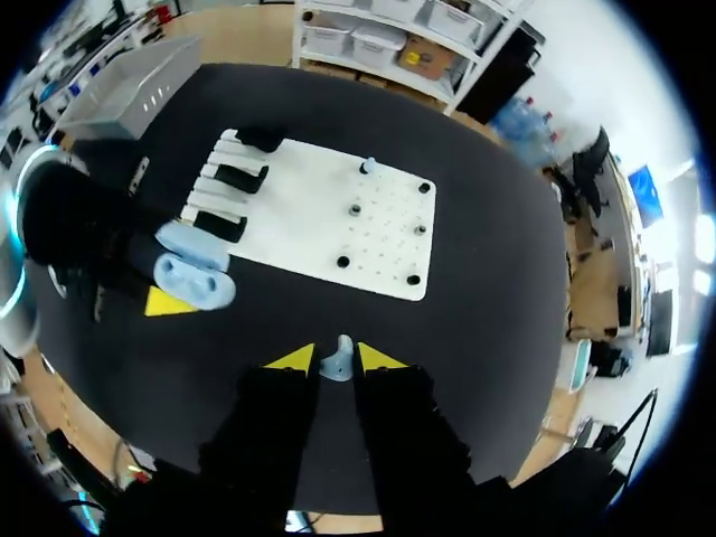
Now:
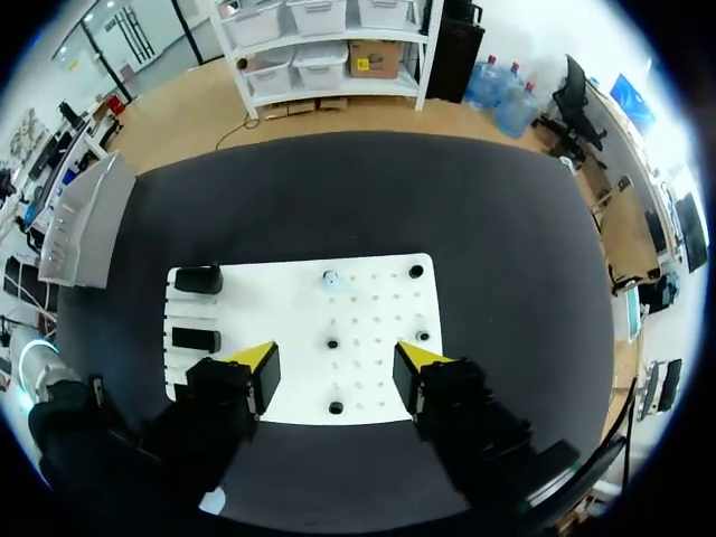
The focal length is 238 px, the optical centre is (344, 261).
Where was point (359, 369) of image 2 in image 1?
[368, 238]
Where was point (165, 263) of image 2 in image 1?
[215, 129]
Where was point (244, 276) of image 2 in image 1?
[297, 148]
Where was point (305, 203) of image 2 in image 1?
[357, 123]
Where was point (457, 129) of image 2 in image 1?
hidden
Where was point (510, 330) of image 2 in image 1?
[480, 263]
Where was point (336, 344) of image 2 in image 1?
[358, 209]
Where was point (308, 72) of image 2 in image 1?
[362, 45]
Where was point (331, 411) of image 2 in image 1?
[339, 263]
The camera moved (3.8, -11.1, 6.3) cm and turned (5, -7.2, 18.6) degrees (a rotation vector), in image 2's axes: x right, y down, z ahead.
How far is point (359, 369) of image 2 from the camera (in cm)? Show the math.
Same point in image 1: (368, 238)
Lens distortion: too large to triangulate
Depth by eye ≈ 19.2 cm
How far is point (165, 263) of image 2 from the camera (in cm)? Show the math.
Same point in image 1: (215, 129)
Lens distortion: too large to triangulate
Depth by eye ≈ 24.2 cm
